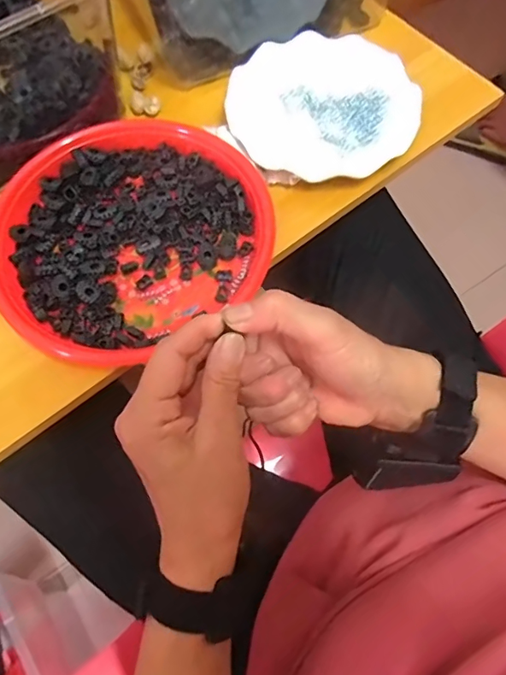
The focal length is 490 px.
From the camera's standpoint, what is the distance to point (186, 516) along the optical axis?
0.804 feet

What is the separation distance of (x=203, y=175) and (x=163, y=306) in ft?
0.443

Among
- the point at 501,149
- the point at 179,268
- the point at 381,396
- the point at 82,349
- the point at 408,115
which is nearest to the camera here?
the point at 381,396

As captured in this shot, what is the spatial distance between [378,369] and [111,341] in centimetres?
21.8

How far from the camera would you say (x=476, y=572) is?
282 mm

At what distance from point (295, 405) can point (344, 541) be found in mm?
116

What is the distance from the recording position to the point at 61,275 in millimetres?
405

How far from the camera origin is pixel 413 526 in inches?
12.57

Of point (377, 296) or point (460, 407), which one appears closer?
point (460, 407)

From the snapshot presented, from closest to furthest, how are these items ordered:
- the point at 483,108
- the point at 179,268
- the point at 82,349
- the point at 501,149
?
the point at 82,349, the point at 179,268, the point at 483,108, the point at 501,149

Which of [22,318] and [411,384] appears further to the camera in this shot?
[22,318]

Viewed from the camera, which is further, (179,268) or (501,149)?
(501,149)

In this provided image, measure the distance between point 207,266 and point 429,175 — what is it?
872 mm

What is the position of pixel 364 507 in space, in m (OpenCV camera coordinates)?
(0.078, 0.119, 0.342)

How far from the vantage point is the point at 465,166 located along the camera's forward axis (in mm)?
1087

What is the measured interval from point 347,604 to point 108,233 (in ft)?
1.126

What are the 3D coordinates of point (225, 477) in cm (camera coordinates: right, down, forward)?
(-1.5, 7.2, 25.3)

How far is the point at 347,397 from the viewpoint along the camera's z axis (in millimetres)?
289

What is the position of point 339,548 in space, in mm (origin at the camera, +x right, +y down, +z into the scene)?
(60, 146, 337)

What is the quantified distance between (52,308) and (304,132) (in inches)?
11.63

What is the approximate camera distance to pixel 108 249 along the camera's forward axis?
426 mm

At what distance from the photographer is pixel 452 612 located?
27.4 centimetres

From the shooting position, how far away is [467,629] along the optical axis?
26.4cm
